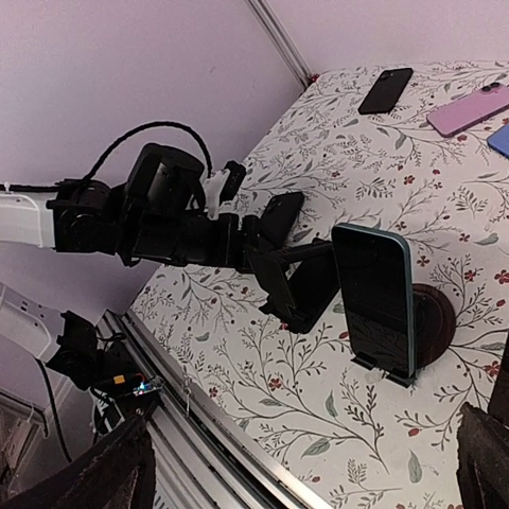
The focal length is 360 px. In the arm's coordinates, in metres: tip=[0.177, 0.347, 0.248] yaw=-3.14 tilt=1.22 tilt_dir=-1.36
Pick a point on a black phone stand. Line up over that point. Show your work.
Black phone stand: at (310, 292)
Spot straight below the gripper: (443, 474)
Error right in the image ≈ -0.111 m
Error up in the image ≈ 0.222 m
Image right, in the arm's axes = (cos(yaw), sin(yaw)) = (cos(-3.14), sin(-3.14)) = (-1.000, -0.002)
Image up, in the arm's axes = (-sin(yaw), cos(yaw)) = (0.002, -1.000)
Move = error right · image right + error up · image up = -0.111 · (-1.000, -0.002) + 0.222 · (0.002, -1.000) = (0.111, -0.222) m
Goal = tip + move = (0.177, 0.347) + (0.111, -0.222) = (0.288, 0.125) m
Distance to move = √(0.111² + (-0.222)²) = 0.248 m
Lined up already (within 0.02 m)? 0.248 ≥ 0.02, so no
